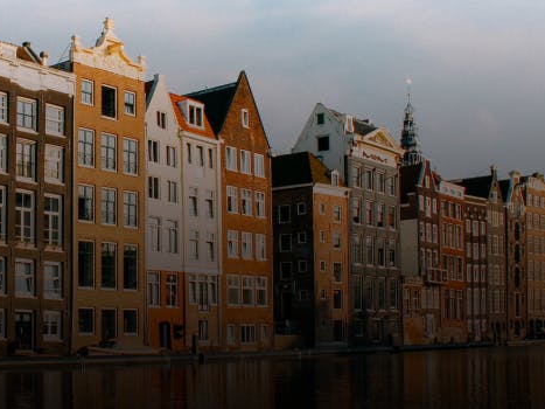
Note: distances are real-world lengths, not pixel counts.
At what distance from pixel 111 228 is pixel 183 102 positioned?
12.6 m

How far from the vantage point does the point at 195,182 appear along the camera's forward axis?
77.6 meters

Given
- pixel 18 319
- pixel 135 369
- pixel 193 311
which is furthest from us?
pixel 193 311

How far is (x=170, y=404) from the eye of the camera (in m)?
28.3

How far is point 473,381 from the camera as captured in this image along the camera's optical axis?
4009 cm

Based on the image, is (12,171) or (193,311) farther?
(193,311)

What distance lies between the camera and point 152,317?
7187 cm

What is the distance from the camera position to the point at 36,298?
63.3 meters

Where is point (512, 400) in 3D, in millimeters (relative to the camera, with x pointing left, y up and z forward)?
(-6701, -5449, 30180)

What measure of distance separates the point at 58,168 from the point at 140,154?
7.54 meters

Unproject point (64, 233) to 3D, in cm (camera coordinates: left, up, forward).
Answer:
(1271, -175, 6602)

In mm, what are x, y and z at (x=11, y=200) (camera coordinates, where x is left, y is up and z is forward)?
(15149, 237, 62504)

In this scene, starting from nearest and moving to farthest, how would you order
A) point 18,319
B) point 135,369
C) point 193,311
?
1. point 135,369
2. point 18,319
3. point 193,311

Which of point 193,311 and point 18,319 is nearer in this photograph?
point 18,319

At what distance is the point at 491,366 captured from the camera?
2185 inches

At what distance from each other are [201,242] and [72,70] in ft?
55.3

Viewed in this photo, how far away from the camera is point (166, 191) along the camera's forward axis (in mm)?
74943

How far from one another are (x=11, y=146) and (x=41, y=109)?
3.45m

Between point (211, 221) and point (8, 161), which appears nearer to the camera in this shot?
point (8, 161)

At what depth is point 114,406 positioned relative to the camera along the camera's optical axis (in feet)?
91.3

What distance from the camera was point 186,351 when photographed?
240ft

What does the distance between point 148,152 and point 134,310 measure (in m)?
11.0

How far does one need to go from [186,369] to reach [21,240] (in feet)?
52.6
